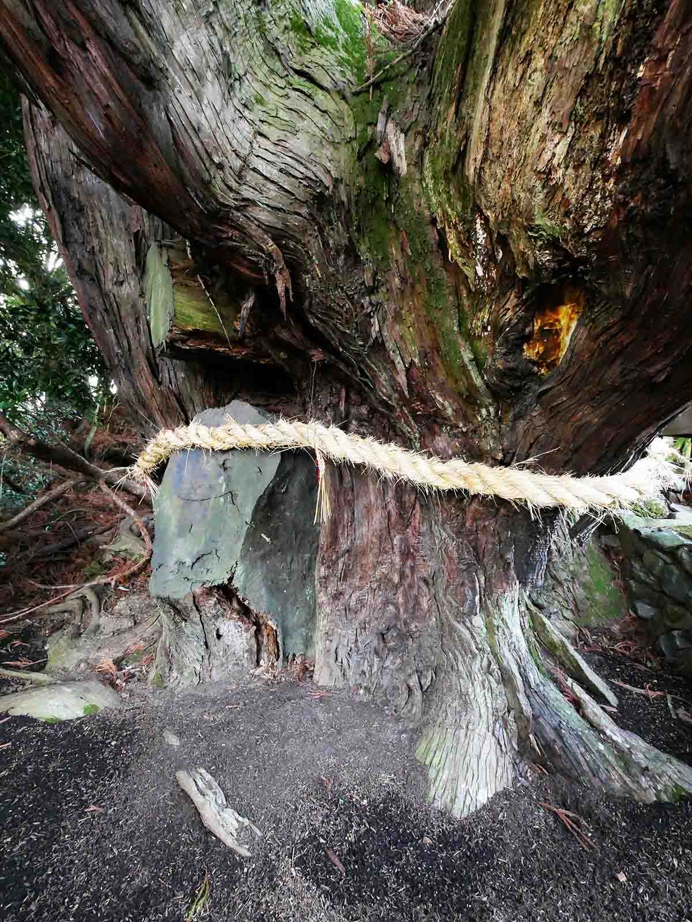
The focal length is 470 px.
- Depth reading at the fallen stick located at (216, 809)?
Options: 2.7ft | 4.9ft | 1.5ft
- 4.9ft
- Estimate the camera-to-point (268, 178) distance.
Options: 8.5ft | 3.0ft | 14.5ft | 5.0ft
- 5.0ft
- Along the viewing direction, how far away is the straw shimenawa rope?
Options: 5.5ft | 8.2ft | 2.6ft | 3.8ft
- 5.5ft
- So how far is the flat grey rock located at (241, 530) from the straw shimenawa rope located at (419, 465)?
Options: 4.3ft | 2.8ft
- 2.8ft
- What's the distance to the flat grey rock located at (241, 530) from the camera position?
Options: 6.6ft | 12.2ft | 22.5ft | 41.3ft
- 6.6ft
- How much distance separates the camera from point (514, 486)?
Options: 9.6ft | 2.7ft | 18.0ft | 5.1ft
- 5.1ft
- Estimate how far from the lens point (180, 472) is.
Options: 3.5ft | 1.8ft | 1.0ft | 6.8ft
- 6.8ft
